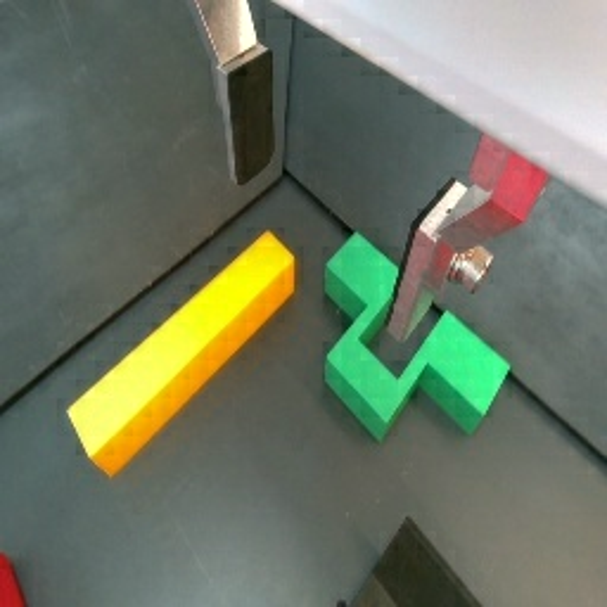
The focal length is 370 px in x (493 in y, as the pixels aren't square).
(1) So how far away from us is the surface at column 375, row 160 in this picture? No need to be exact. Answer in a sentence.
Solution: The surface at column 375, row 160 appears at a camera distance of 375 mm.
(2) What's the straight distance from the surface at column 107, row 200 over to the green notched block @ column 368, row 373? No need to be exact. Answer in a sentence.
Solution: From the surface at column 107, row 200 to the green notched block @ column 368, row 373 it is 261 mm.
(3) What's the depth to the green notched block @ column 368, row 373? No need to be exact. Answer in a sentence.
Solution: The photo places the green notched block @ column 368, row 373 at a depth of 293 mm.
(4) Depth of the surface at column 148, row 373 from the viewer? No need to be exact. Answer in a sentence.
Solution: The surface at column 148, row 373 is at a depth of 285 mm.
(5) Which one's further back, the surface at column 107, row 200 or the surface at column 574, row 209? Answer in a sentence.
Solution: Measured from the camera, the farther of the surface at column 107, row 200 and the surface at column 574, row 209 is the surface at column 107, row 200.
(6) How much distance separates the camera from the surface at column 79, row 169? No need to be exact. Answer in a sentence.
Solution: The surface at column 79, row 169 lies at roughly 325 mm from the camera.
